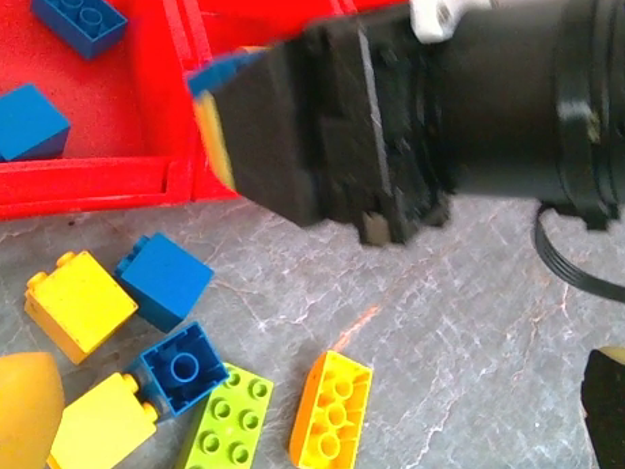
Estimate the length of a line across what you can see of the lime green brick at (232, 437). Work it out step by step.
Real size ≈ 3.2 cm
Edges: (196, 427), (256, 445)
Apparent size = √((256 - 196)² + (445 - 427)²) = 63 px
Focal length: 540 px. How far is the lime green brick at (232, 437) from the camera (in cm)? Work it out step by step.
Distance from the camera = focal length × real size / apparent size = 540 × 3.2 / 63 = 27.4 cm
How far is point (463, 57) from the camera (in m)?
0.139
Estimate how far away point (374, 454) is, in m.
0.317
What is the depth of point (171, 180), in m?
0.290
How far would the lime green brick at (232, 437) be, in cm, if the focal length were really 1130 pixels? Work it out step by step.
Distance from the camera = focal length × real size / apparent size = 1130 × 3.2 / 63 = 57.4 cm
